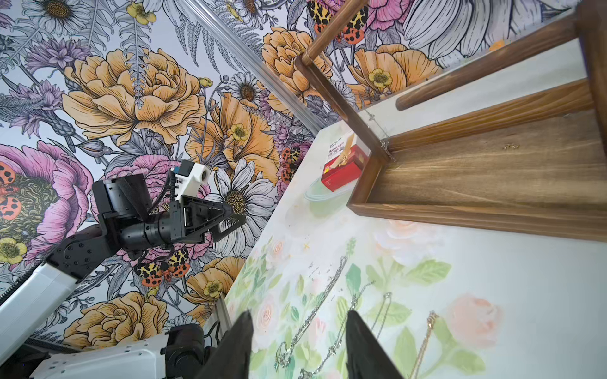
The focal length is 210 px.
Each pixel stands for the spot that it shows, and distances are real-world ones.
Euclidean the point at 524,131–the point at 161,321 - 0.963 meters
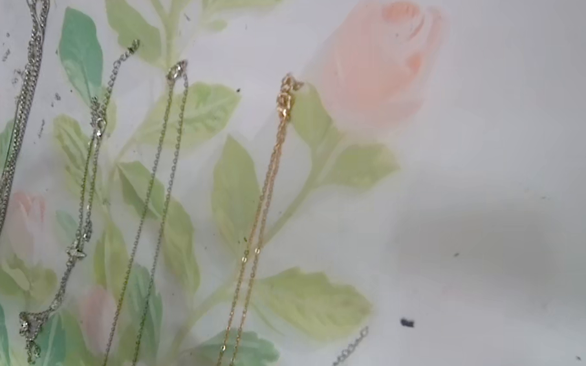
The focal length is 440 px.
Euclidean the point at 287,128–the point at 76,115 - 0.132 meters
